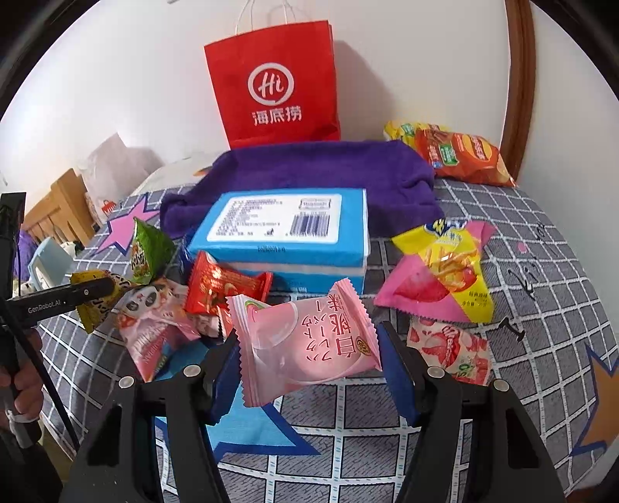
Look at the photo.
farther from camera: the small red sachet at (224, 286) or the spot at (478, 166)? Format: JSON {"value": "spot at (478, 166)"}
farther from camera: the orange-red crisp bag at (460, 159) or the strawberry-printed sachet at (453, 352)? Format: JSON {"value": "orange-red crisp bag"}
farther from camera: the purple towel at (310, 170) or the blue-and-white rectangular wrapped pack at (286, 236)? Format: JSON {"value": "purple towel"}
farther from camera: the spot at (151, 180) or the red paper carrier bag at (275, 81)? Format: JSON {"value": "spot at (151, 180)"}
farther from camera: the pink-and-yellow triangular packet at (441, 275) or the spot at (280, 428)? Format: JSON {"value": "pink-and-yellow triangular packet at (441, 275)"}
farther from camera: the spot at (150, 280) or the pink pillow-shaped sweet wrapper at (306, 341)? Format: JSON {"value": "spot at (150, 280)"}
